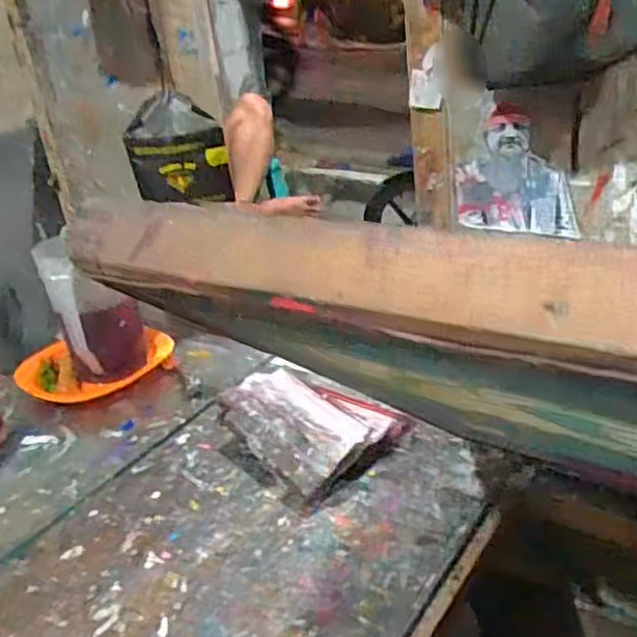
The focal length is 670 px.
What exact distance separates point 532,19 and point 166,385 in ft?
2.29

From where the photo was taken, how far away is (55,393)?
1005 mm

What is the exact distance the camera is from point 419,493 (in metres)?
0.76

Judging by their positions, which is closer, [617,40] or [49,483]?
[617,40]

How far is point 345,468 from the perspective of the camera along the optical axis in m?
0.76

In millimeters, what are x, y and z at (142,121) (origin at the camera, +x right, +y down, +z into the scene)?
(-256, -286, 972)

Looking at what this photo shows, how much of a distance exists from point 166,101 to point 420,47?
399 millimetres

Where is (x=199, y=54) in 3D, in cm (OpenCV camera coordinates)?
(-19.2, -42.8, 108.2)

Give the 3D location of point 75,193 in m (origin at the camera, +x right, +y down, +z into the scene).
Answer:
(-0.461, -0.237, 1.266)

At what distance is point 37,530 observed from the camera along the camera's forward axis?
2.554 ft

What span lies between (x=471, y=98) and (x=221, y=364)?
52.0 centimetres

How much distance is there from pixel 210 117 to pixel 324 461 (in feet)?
1.76

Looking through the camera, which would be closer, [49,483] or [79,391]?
[49,483]

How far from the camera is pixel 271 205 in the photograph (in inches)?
87.56

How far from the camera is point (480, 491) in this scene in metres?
0.74

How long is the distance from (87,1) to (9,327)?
1.76m

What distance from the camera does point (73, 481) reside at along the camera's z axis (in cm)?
84.1

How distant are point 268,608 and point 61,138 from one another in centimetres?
95.2

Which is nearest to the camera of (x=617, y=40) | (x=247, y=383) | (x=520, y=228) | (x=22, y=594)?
(x=617, y=40)

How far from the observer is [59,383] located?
1026 mm

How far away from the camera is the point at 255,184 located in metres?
2.35

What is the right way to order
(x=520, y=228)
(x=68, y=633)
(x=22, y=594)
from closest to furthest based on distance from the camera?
(x=68, y=633) → (x=22, y=594) → (x=520, y=228)

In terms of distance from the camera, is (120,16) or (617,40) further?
(120,16)
